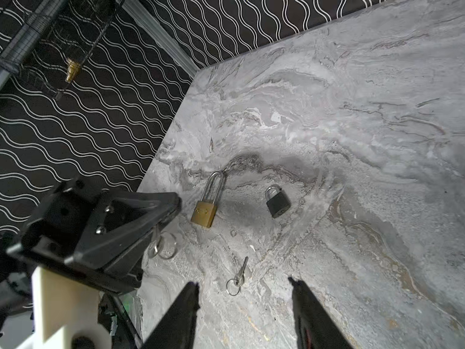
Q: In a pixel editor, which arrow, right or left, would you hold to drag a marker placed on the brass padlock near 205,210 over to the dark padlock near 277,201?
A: right
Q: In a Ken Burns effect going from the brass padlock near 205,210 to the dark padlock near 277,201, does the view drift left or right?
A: right
